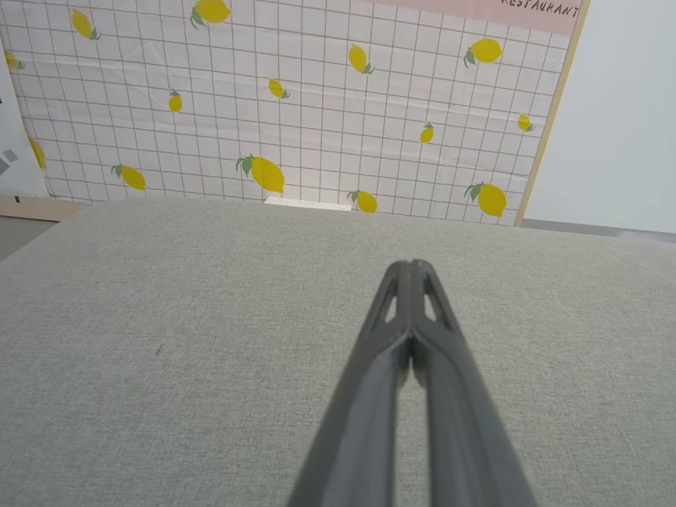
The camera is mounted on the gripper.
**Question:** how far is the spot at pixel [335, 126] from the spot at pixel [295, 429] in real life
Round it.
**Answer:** ~79 cm

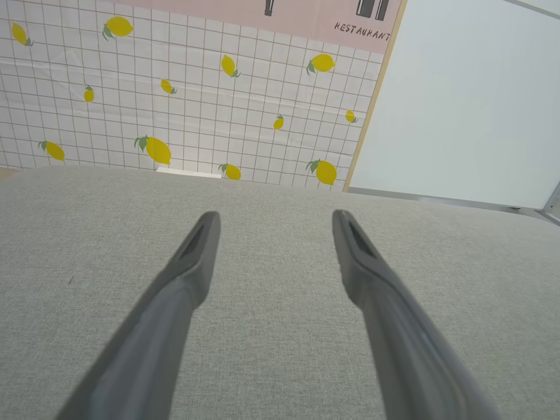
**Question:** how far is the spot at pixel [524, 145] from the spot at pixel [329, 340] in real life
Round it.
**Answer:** ~148 cm

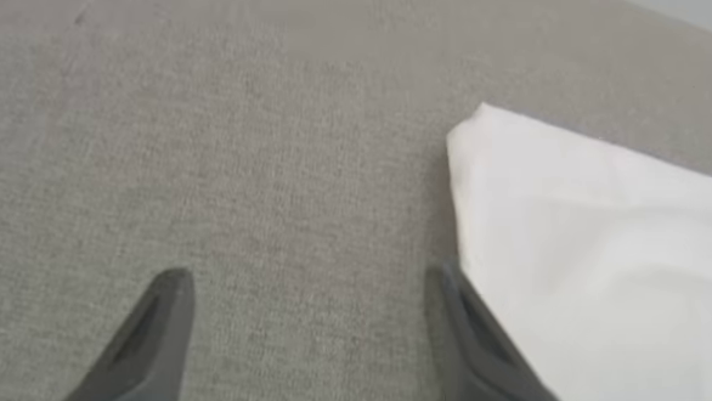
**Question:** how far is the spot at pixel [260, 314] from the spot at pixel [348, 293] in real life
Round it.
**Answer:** ~3 cm

